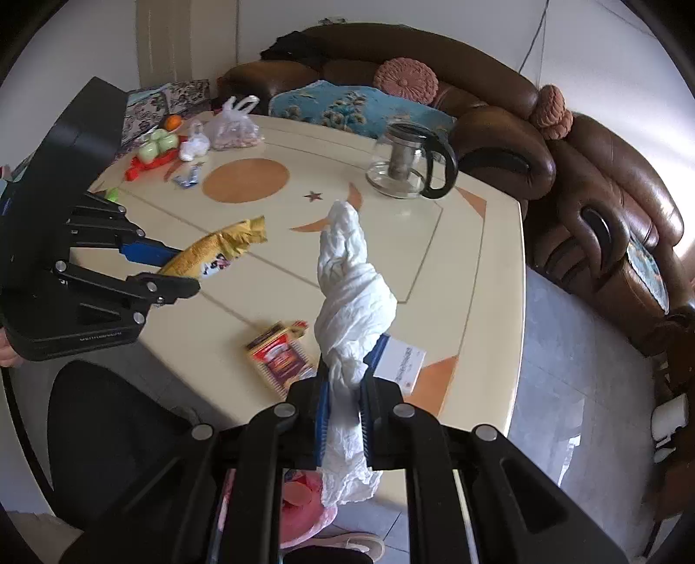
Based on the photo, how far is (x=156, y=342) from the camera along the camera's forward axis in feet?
1.00

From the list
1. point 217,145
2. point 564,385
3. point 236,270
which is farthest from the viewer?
point 564,385

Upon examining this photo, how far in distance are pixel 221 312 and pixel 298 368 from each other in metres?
0.14

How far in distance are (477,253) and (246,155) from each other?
0.60 metres

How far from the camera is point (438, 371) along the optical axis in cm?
32.9

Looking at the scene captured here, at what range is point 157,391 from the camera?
0.66m

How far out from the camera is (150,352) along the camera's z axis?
30.2 cm

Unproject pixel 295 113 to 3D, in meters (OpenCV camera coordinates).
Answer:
(-0.247, -0.910, 1.111)

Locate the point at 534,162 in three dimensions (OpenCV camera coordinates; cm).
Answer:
(76.7, -52.7, 77.3)

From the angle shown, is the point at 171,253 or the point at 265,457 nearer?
the point at 265,457

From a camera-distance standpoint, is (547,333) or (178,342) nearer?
(178,342)

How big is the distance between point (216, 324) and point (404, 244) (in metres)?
0.33

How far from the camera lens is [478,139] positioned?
856 mm

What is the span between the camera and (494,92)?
3.368 feet

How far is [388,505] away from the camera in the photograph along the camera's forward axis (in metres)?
0.23

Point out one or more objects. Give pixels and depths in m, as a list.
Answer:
- twisted white plastic bag [348, 282]: 0.104 m

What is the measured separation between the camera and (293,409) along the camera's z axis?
0.254 ft

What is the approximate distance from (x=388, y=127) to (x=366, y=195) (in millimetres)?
153
